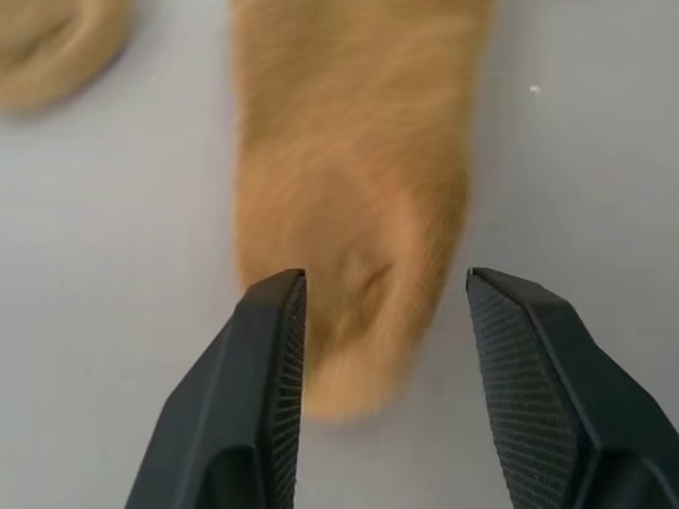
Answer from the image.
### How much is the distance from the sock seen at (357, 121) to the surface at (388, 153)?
1.4 centimeters.

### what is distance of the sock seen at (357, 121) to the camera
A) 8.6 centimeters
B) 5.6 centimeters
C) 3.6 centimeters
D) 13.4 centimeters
D) 13.4 centimeters

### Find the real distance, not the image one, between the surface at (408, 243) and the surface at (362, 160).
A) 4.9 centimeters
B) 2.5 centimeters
B) 2.5 centimeters

